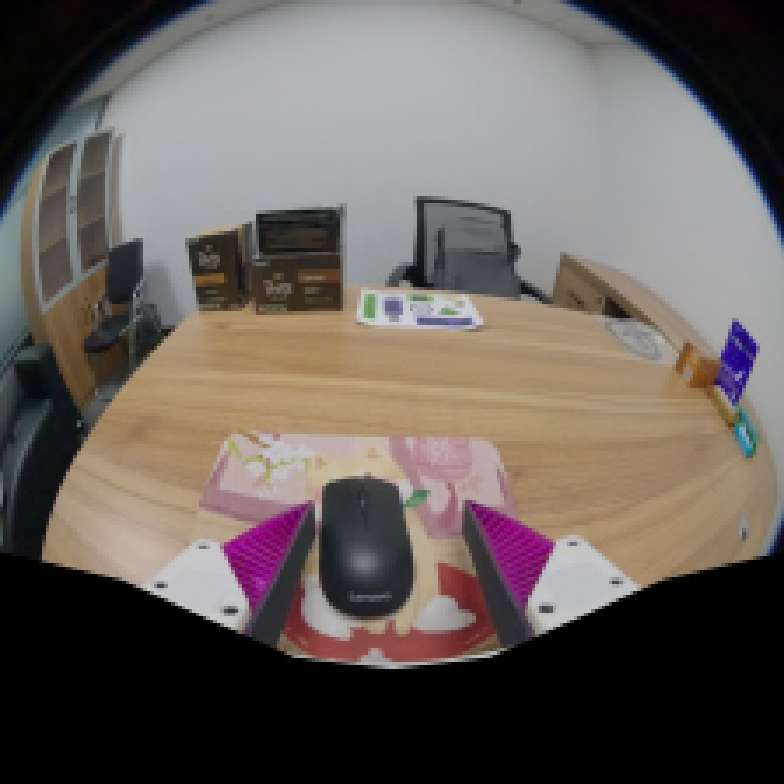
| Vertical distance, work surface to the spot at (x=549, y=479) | 0.000 m |
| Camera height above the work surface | 0.215 m |
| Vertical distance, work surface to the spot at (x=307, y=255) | 0.095 m |
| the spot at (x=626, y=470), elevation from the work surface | 0.000 m |
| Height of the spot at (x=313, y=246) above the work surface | 0.109 m |
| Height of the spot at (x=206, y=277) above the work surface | 0.070 m |
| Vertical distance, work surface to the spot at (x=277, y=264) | 0.084 m |
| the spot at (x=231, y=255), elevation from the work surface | 0.102 m |
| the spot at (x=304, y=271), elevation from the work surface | 0.071 m |
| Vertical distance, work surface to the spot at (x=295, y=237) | 0.125 m |
